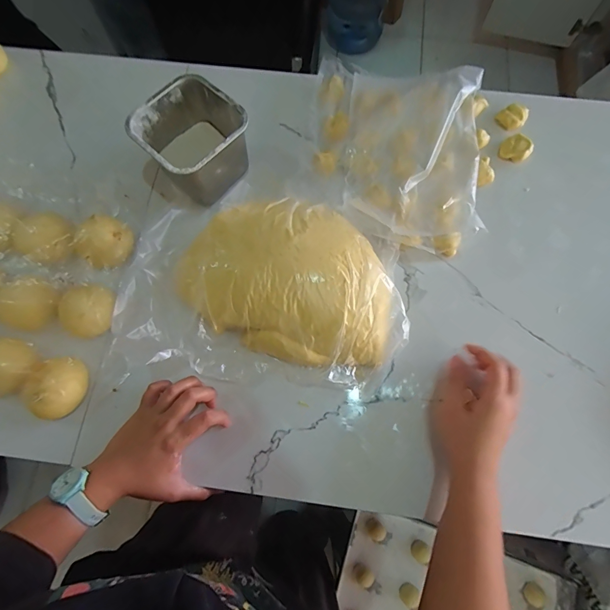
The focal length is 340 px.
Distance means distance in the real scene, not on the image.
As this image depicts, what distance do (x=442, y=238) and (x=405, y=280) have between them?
0.07 meters

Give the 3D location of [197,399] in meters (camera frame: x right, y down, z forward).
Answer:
(-0.117, 0.102, 0.373)

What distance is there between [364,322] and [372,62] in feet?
5.53

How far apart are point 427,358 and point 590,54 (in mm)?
1789

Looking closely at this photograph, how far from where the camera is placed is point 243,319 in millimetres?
386

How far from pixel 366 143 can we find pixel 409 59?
56.88 inches

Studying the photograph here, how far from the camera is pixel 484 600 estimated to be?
10.88 inches

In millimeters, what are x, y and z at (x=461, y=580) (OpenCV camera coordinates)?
(131, 231, 289)

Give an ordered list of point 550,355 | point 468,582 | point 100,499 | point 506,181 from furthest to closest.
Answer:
point 506,181
point 550,355
point 100,499
point 468,582

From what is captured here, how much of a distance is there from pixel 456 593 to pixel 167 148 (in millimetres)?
580

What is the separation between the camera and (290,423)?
395 mm

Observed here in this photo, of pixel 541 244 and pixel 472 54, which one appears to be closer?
pixel 541 244

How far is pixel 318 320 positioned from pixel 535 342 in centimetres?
26.8

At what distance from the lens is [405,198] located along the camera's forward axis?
439mm

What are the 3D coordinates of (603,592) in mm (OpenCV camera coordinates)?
(527, 508, 609)

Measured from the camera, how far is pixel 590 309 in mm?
423

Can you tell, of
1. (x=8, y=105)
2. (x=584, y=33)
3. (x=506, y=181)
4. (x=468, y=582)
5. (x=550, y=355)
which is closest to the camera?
(x=468, y=582)

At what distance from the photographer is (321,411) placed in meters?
0.40

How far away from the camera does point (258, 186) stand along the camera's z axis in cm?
45.1

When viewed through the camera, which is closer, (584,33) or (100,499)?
(100,499)

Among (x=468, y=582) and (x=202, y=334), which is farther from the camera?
(x=202, y=334)

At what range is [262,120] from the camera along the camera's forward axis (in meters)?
0.49

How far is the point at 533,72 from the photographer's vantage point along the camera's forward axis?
61.47 inches
